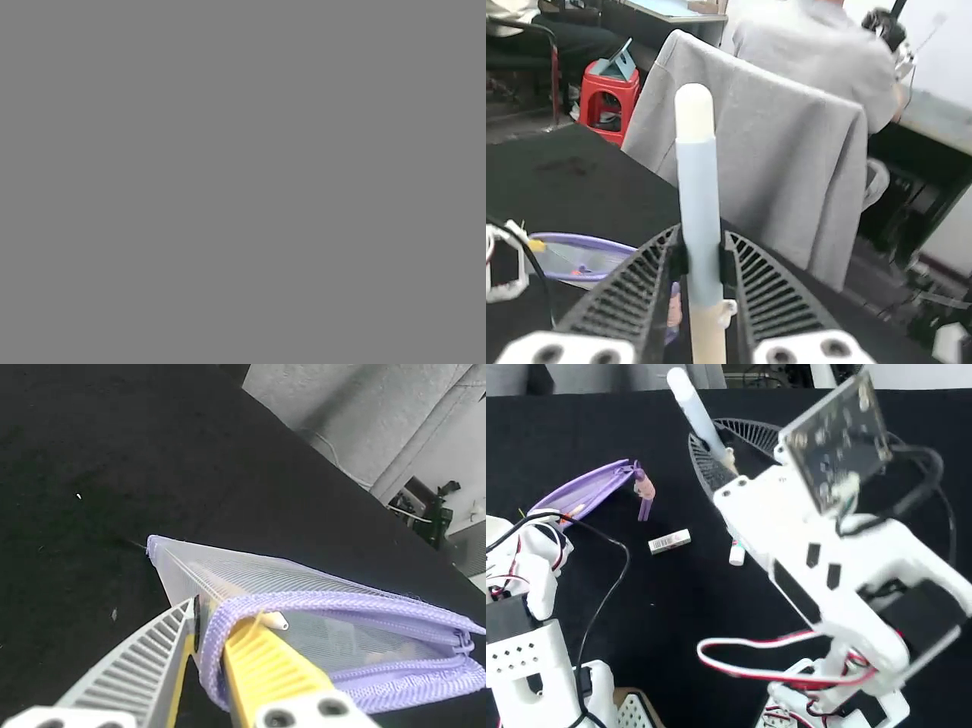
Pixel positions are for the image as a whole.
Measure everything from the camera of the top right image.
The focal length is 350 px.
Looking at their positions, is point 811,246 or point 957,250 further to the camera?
point 957,250

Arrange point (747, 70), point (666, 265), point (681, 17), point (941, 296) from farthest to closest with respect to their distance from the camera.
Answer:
point (681, 17) → point (941, 296) → point (747, 70) → point (666, 265)

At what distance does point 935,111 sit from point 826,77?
1.138m

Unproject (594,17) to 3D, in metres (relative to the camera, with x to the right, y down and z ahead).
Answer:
(-0.874, -1.069, 2.255)

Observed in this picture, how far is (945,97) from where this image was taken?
5.888ft

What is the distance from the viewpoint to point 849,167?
0.719m

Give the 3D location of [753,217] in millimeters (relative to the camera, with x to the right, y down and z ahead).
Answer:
(56, 86, 827)

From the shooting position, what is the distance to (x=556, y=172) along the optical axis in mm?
683

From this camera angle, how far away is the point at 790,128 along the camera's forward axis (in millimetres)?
702

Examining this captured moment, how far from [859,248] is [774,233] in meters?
1.063

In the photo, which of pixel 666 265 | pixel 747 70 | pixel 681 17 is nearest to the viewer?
pixel 666 265

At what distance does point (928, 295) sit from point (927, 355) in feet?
3.968

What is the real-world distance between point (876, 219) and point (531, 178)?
1526mm

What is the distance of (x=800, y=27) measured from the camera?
0.746 metres

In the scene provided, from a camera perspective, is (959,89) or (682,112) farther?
(959,89)

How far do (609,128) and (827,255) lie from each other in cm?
166.9

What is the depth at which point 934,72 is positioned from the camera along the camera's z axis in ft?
5.943

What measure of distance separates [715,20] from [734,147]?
1.628m

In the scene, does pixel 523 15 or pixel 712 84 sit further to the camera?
pixel 523 15

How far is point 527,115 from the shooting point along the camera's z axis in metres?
2.197

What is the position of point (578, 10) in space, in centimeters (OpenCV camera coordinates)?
(-93.4, -105.8, 214.9)

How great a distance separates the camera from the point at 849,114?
67.3 cm

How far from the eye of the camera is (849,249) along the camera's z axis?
79.7 cm
